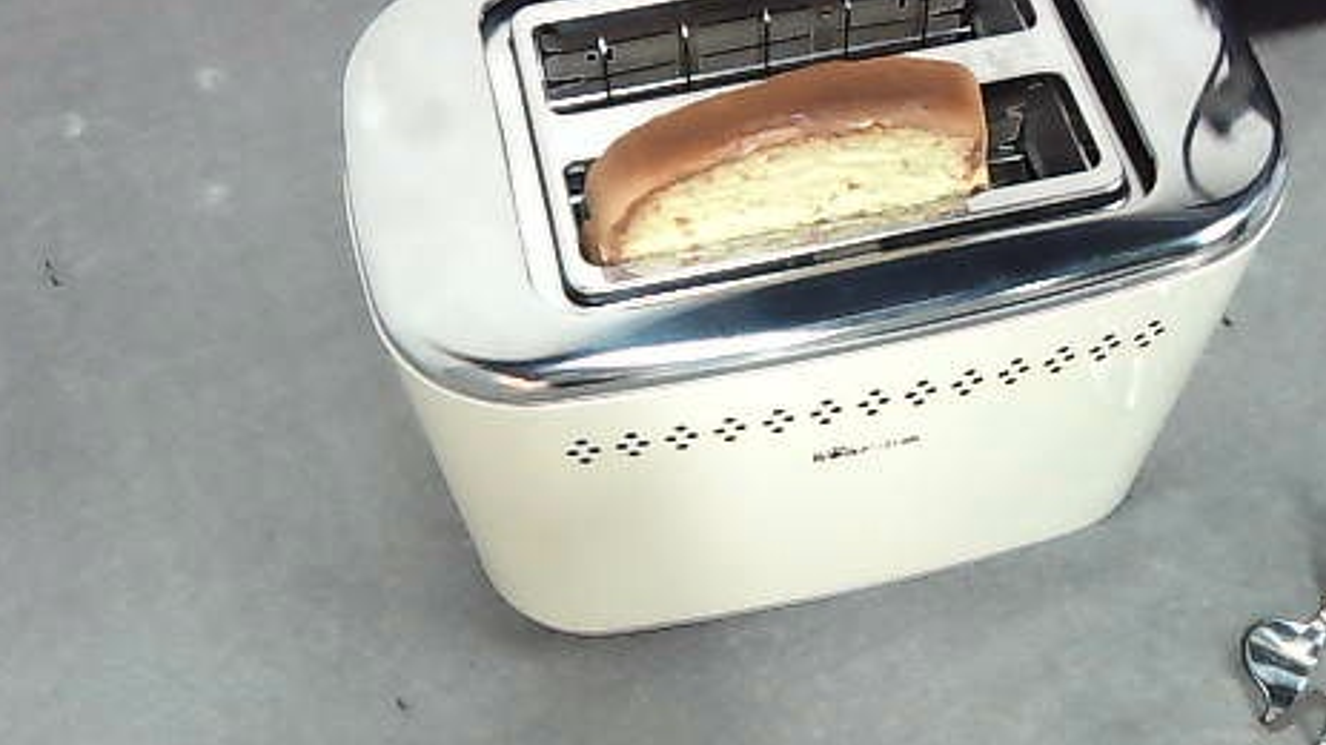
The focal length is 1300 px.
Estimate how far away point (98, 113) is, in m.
0.602
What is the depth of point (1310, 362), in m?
0.525
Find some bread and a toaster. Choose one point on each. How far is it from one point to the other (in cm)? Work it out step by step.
Bread: pixel (809, 153), depth ≈ 31.7 cm
Toaster: pixel (740, 428), depth ≈ 34.2 cm
Gap in the image plane ≈ 6.7 cm
Depth gap = 34.2 − 31.7 = 2.5 cm
Total distance = √(gap in the image plane² + depth gap²) = √(6.7² + 2.5²) = 7.2 cm
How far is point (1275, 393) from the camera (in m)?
0.519
